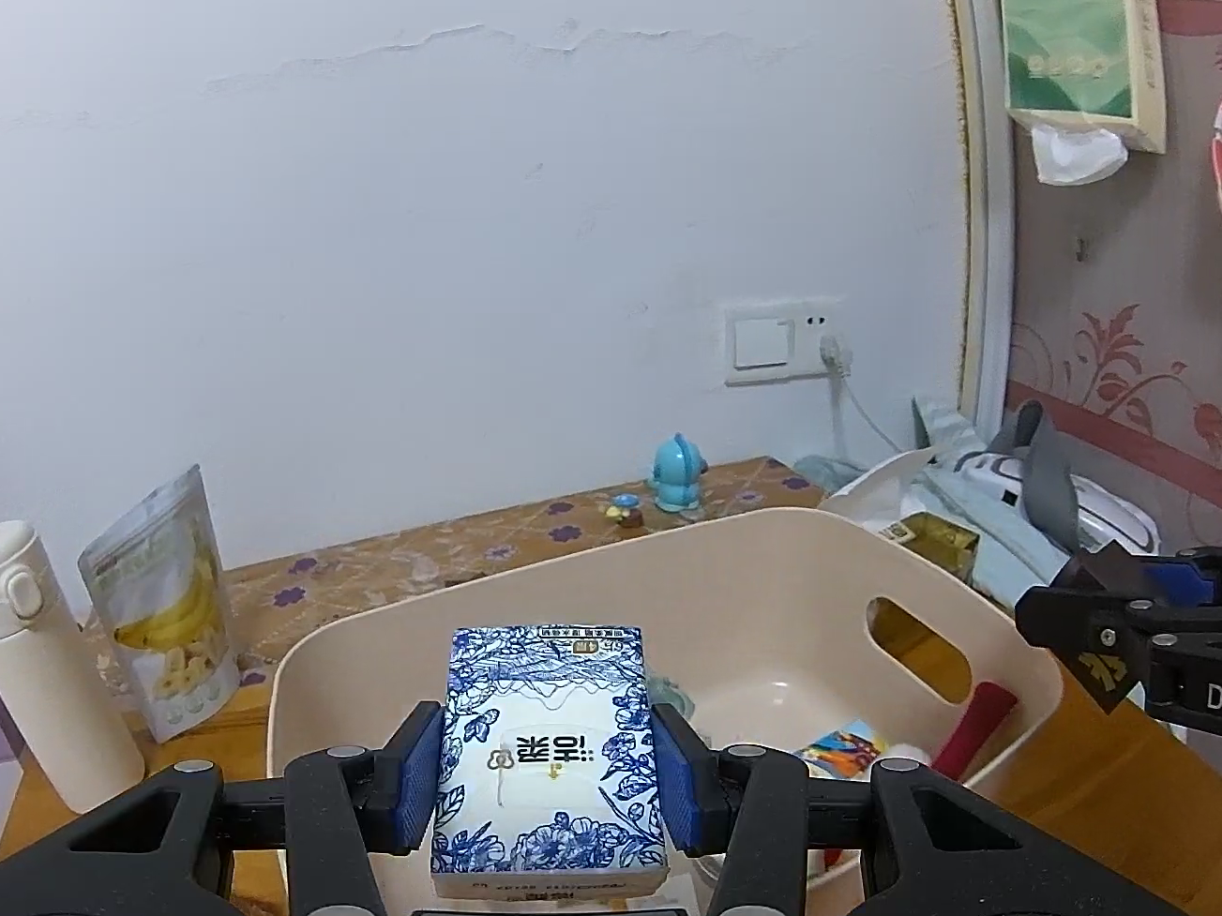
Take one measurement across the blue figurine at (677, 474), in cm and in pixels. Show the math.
Actual span ≈ 7.2 cm
Opposite edges: (669, 512), (685, 439)
Apparent span = sqrt((685 - 669)^2 + (512 - 439)^2) = 75 px
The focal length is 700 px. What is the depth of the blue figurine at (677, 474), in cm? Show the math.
Distance = focal length * actual span / apparent span = 700 * 7.2 / 75 = 67.2 cm
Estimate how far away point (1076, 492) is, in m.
0.544
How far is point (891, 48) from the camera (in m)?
0.592
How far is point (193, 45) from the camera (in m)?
0.417
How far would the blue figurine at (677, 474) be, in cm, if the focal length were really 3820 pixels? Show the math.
Distance = focal length * actual span / apparent span = 3820 * 7.2 / 75 = 366.7 cm
